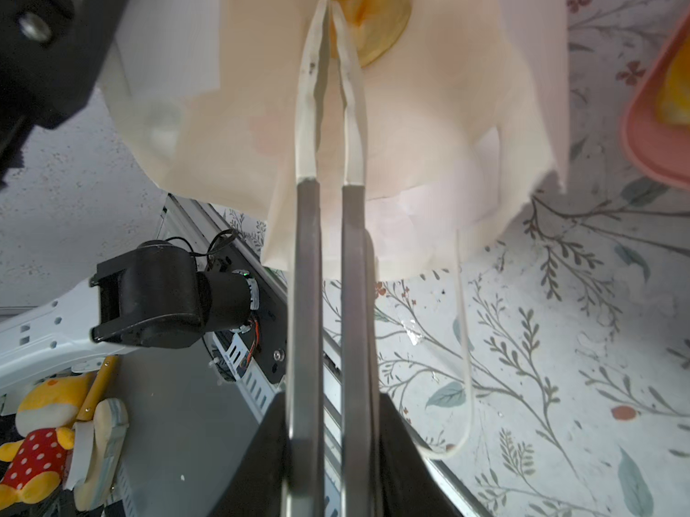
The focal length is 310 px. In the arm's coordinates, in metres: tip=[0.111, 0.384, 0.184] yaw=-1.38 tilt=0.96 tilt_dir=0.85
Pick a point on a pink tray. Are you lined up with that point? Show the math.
Pink tray: pixel (666, 153)
Going straight down, the gripper lands at: (484, 356)
Offset right in the image ≈ 0.107 m
Offset up in the image ≈ 0.107 m
Image right, in the arm's axes = (cos(yaw), sin(yaw)) = (cos(-1.38), sin(-1.38)) = (0.190, -0.982)
Image up, in the arm's axes = (-sin(yaw), cos(yaw)) = (0.982, 0.190)
Move = offset right × image right + offset up × image up = 0.107 × (0.190, -0.982) + 0.107 × (0.982, 0.190) = (0.125, -0.085) m
Goal = tip + move = (0.111, 0.384) + (0.125, -0.085) = (0.236, 0.299) m
Distance to move = √(0.125² + (-0.085)²) = 0.151 m
Lined up (within 0.02 m)? 0.151 ≥ 0.02, so no
